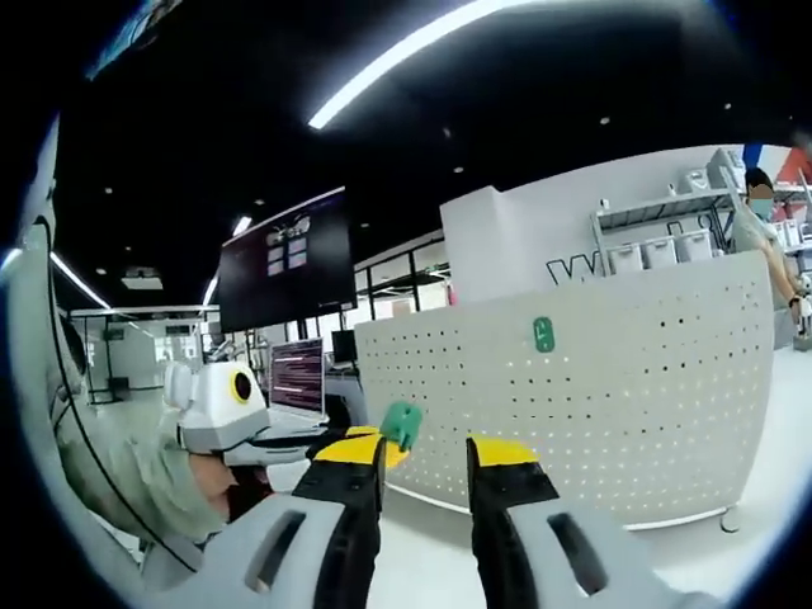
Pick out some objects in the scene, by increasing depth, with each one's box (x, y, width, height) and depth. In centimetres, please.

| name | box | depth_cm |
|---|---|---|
| black wall-mounted screen | [218, 192, 139, 140] | 70.4 |
| black computer monitor | [269, 339, 56, 76] | 78.7 |
| white storage bin | [606, 244, 37, 30] | 157.4 |
| black computer monitor | [332, 330, 26, 34] | 287.9 |

